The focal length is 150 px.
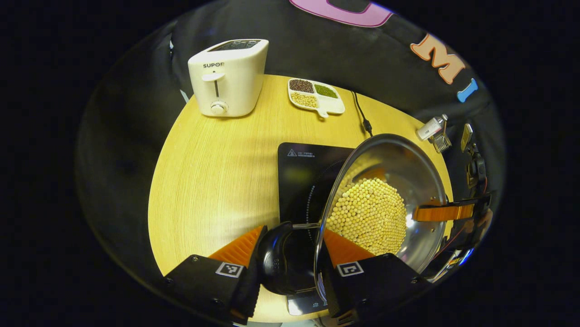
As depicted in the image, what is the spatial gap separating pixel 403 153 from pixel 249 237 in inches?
8.94

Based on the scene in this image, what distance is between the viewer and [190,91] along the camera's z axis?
1.151ft

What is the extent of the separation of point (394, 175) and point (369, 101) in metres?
0.40

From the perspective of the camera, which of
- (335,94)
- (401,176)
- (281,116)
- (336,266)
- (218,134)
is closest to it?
(336,266)

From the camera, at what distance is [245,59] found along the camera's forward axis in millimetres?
150

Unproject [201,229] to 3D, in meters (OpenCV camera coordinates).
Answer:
(-0.132, 0.105, 0.166)

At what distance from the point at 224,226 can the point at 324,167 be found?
6.96 inches

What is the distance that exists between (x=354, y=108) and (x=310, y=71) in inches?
7.54

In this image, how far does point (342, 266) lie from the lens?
61 millimetres

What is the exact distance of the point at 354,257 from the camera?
7.4 cm

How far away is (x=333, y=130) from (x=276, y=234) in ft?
0.92

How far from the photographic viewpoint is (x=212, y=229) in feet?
0.56

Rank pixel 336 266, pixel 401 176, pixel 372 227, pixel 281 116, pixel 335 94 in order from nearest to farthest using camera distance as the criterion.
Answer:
pixel 336 266
pixel 372 227
pixel 401 176
pixel 281 116
pixel 335 94

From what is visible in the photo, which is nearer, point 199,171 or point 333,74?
point 199,171

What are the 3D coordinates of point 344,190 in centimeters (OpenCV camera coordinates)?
(7.2, 3.7, 18.1)

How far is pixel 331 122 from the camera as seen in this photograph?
1.058 ft

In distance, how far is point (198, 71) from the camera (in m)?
0.15

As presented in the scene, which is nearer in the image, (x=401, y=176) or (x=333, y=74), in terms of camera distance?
(x=401, y=176)

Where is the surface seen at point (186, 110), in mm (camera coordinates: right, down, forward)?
(-237, -145, 244)

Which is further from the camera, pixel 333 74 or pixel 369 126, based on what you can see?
pixel 333 74

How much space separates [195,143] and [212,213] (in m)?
0.14

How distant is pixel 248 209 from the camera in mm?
199

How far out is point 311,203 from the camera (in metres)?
0.18
